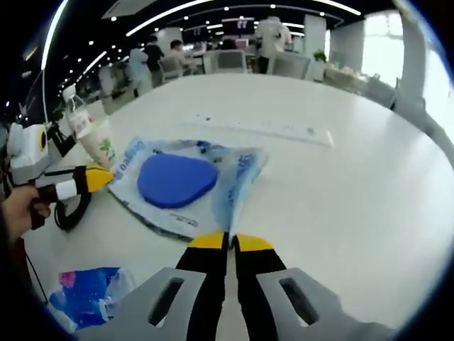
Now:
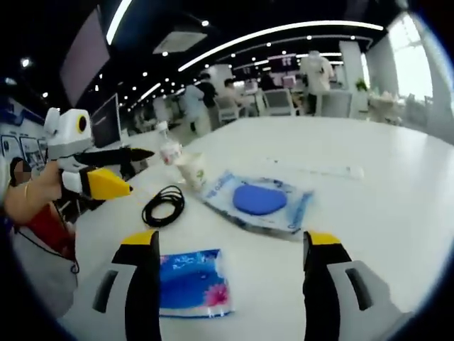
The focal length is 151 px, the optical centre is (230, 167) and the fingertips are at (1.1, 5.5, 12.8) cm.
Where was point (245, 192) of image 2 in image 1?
[154, 168]
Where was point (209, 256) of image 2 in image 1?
[110, 277]
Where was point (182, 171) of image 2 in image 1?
[84, 145]
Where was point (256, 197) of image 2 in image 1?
[170, 175]
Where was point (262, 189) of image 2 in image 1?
[179, 159]
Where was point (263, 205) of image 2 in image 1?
[179, 189]
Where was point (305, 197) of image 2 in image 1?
[242, 168]
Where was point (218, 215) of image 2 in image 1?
[124, 209]
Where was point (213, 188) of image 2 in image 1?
[118, 167]
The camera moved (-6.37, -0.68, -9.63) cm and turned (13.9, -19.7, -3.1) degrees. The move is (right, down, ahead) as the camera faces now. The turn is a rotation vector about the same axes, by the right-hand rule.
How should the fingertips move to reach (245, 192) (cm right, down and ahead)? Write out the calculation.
Match in image 1: (154, 168)
Lens distortion: too large to triangulate
Depth by eye ~ 29.2 cm
Right of the camera = (x - centre x) * depth / focal length = (245 - 230) * 29.2 / 151 = 2.9 cm
Down from the camera = (y - centre y) * depth / focal length = (192 - 167) * 29.2 / 151 = 4.8 cm
Offset = (right, down, depth) - fingertips = (2.9, 4.8, 29.2) - (1.1, 5.5, 12.8) = (1.8, -0.7, 16.4) cm
Between the fingers? no
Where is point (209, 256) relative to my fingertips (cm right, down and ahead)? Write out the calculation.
Match in image 1: (110, 277)
Lens distortion: too large to triangulate
Depth by eye ~ 18.2 cm
Right of the camera ~ -2.8 cm
Down from the camera ~ 12.4 cm
Offset = (right, down, depth) - fingertips = (-2.8, 12.4, 18.2) - (1.1, 5.5, 12.8) = (-3.9, 6.9, 5.4) cm
Between the fingers? no
